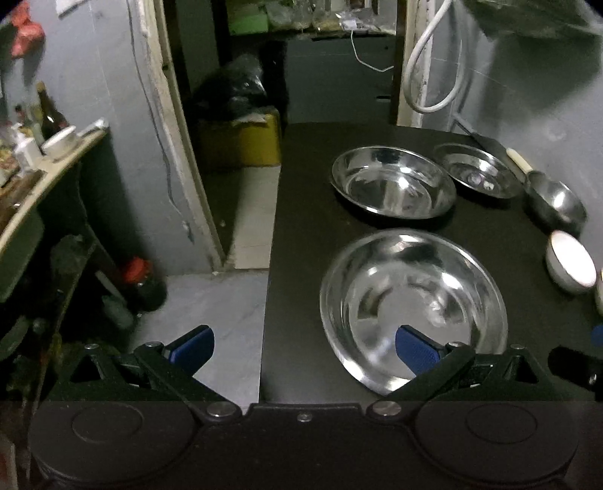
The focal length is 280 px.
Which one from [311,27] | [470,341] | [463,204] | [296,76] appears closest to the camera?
[470,341]

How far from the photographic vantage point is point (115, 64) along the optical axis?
1.706ft

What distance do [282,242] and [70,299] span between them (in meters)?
0.874

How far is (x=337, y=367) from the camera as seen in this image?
0.682 feet

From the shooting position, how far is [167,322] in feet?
3.459

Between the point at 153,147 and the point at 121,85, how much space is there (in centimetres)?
23.8

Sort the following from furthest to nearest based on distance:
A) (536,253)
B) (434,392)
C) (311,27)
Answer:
(311,27), (536,253), (434,392)

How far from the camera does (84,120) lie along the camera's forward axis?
0.619m

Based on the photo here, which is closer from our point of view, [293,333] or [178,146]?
[293,333]

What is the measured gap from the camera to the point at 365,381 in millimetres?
170

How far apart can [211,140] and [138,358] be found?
174.9 centimetres

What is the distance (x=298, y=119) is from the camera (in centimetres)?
109.0

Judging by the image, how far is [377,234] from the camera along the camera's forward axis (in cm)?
25.8

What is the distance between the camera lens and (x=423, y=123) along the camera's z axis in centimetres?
73.1

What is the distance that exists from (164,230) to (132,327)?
17.94 inches

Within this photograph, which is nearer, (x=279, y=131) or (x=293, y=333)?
(x=293, y=333)

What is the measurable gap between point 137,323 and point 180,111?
87.5 centimetres

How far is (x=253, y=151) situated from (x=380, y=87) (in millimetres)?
932

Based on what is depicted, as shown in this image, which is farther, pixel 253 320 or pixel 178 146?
pixel 253 320

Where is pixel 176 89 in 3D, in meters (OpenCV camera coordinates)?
(-0.385, -0.507, 0.669)

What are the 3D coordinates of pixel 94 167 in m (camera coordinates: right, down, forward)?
(-0.744, -0.322, 0.752)

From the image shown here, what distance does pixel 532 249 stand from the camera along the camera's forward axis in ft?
0.925

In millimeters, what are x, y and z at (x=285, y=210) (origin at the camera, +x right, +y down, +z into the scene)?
(-24, -57, 334)
